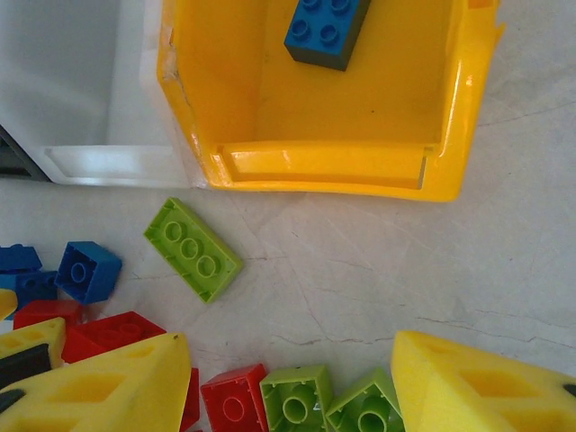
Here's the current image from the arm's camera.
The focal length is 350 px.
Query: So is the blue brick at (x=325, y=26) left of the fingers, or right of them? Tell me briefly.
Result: right
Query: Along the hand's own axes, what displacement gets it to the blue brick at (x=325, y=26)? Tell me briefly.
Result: Go 0.019 meters right, 0.080 meters up and 0.132 meters forward.
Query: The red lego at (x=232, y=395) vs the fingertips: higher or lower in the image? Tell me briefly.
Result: In the image, the red lego at (x=232, y=395) appears lower than the fingertips.
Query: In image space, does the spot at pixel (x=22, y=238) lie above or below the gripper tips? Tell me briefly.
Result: In the photo, the spot at pixel (x=22, y=238) is above the gripper tips.
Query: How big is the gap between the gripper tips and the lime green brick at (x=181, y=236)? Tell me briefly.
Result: Distance is 0.141 meters.
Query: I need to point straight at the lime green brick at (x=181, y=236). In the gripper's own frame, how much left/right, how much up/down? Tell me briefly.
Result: You'd move 0.065 meters left and 0.033 meters down.
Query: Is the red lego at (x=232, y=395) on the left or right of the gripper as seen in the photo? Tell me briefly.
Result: Easy: left.
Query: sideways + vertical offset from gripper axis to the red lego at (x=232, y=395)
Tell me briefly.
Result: Go 0.029 meters left and 0.097 meters down.
